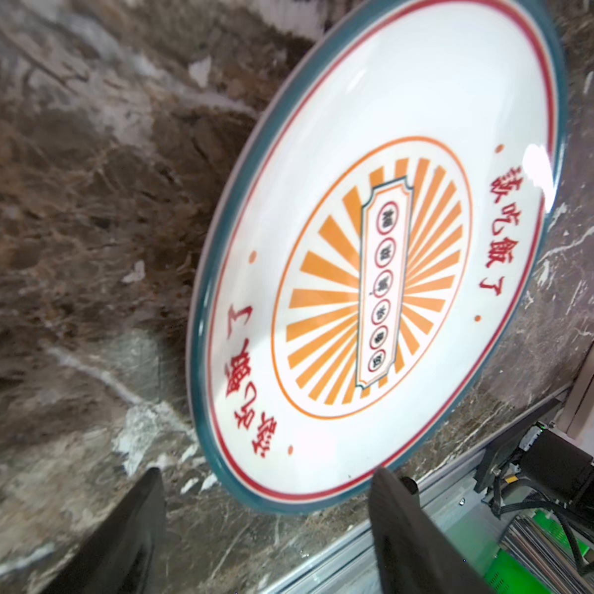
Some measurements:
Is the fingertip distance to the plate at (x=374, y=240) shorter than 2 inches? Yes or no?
No

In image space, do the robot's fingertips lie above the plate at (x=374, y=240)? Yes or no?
No

